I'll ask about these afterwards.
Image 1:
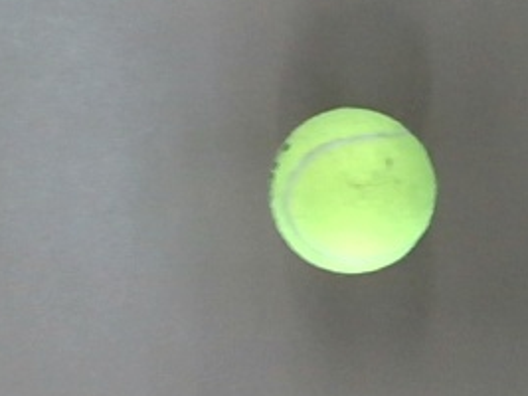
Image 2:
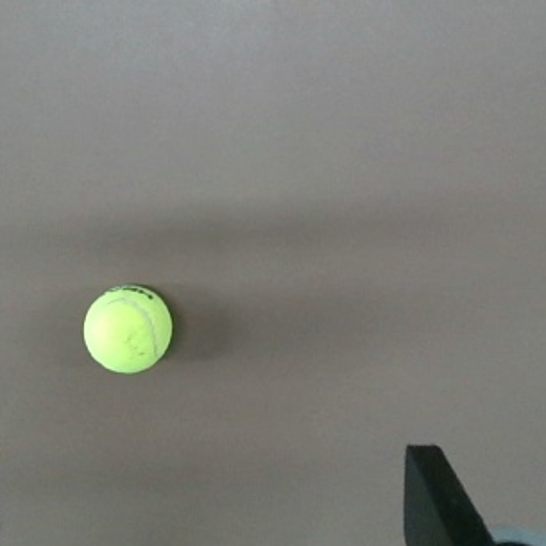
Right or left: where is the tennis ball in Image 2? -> Left
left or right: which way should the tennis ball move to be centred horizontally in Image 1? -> Left
